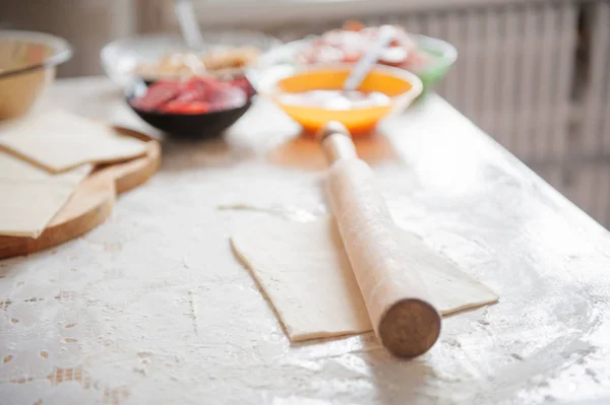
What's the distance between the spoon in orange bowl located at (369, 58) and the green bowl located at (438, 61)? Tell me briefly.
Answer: Roughly 9.4 cm.
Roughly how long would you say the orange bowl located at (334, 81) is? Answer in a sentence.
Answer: I make the orange bowl located at (334, 81) about 18.4 cm.
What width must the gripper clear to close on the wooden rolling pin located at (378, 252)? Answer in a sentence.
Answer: I'd put it at 4.2 cm.
